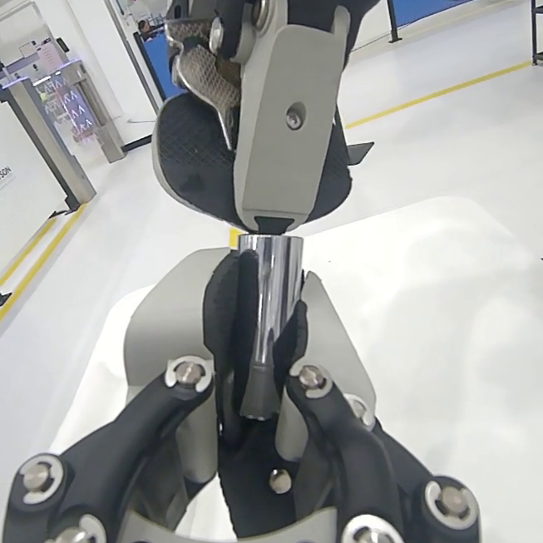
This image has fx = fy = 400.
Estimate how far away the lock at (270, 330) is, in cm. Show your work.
Real span ≈ 4.8 cm
Opposite edges: (270, 235), (271, 417)
Span in the image = sqrt((271 - 270)^2 + (417 - 235)^2) = 182 px
Depth = focal length * real span / span in the image = 400 * 4.8 / 182 = 10.5 cm
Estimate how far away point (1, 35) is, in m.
4.86
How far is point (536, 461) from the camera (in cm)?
28.2
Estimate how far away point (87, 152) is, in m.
5.21
